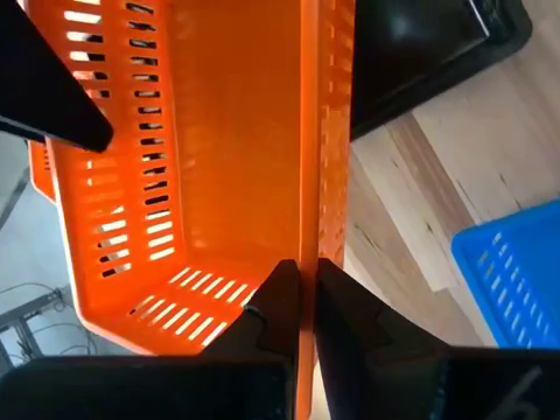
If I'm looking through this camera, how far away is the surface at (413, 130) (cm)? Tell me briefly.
Somewhere near 22.7 centimetres.

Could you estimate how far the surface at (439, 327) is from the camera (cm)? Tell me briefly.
Looks like 25.2 centimetres.

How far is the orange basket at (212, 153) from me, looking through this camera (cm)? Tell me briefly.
The camera is 17.7 centimetres from the orange basket at (212, 153).

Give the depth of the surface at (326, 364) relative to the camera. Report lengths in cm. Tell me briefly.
Depth: 8.6 centimetres.

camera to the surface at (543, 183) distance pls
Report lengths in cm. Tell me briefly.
Its depth is about 19.7 centimetres.

